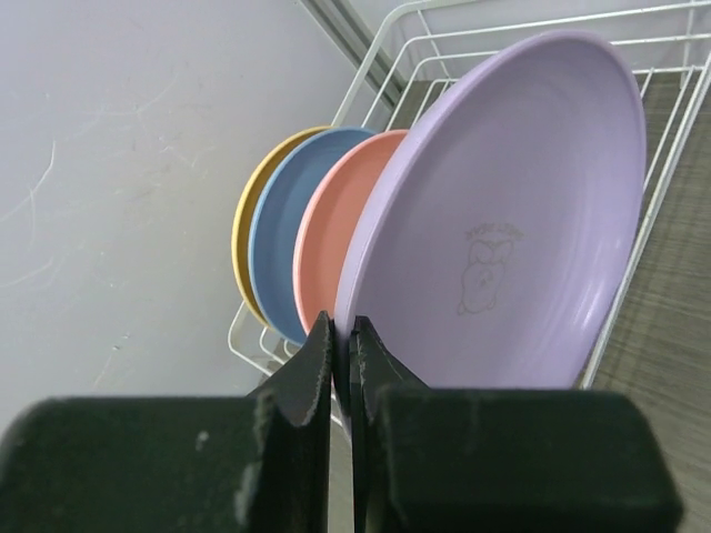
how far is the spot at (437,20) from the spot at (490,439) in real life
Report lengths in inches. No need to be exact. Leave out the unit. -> 20
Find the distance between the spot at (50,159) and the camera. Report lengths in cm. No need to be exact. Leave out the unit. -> 36
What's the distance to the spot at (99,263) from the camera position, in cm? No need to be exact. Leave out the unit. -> 40
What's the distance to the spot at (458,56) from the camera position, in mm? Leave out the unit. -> 476
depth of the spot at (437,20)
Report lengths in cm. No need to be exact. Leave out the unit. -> 45
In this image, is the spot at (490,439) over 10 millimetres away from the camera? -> Yes
